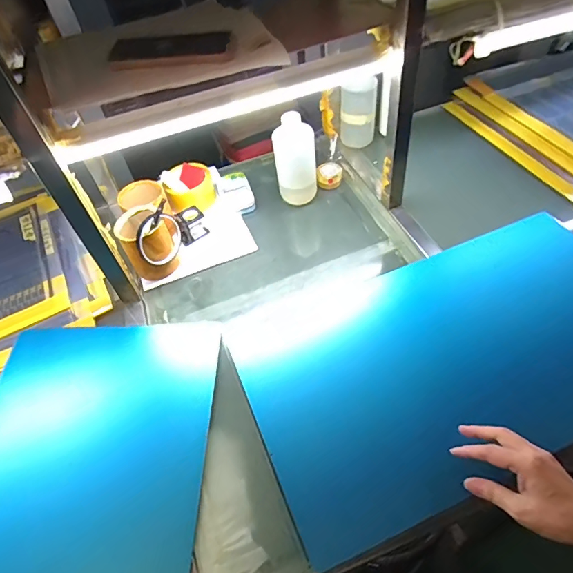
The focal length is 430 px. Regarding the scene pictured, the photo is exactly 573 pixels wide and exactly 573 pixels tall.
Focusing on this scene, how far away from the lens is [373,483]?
929 millimetres

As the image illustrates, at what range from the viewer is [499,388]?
2.871 ft

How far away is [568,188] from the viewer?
32.43 inches

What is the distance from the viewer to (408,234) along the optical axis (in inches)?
30.69

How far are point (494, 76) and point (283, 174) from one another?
2.567 ft

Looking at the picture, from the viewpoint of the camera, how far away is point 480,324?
84.0 centimetres

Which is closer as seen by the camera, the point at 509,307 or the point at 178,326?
the point at 178,326

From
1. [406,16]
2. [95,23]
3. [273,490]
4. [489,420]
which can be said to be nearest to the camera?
[273,490]

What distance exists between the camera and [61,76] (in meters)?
0.569

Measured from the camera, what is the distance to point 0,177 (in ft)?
1.668

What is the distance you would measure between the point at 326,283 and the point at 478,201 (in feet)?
1.536

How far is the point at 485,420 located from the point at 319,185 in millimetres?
599

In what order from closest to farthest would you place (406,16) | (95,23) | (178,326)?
1. (406,16)
2. (178,326)
3. (95,23)

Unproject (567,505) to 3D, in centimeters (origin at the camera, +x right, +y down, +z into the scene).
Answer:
(25.6, 20.0, 38.9)

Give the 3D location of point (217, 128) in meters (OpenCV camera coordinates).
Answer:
(-0.274, -0.622, 1.683)

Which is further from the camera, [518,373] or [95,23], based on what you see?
[95,23]

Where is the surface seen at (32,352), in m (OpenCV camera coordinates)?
(-0.405, 0.105, 0.680)

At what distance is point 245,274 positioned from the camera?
74.1 cm

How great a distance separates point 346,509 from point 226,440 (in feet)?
1.614

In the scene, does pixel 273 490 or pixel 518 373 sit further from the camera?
pixel 518 373

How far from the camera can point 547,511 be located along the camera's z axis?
0.393 m

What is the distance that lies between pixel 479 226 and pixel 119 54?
822 mm

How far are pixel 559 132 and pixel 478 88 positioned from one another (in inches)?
10.08
